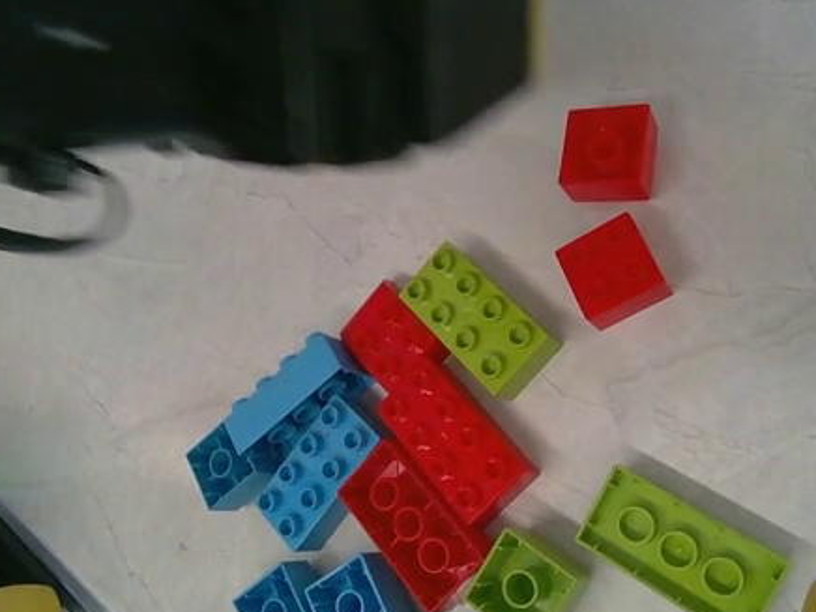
Is the lime green rectangle near (528, 584) the wrong answer to 'which is more to the right in this image, the lime green rectangle near (528, 584) or the long lime green brick near (691, 556)?'
Format: JSON
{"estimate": "yes"}
To grab the lime green rectangle near (528, 584) from the side while staying clear of the long lime green brick near (691, 556), approach from its left or right side, camera's view? Format: JSON
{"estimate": "left"}
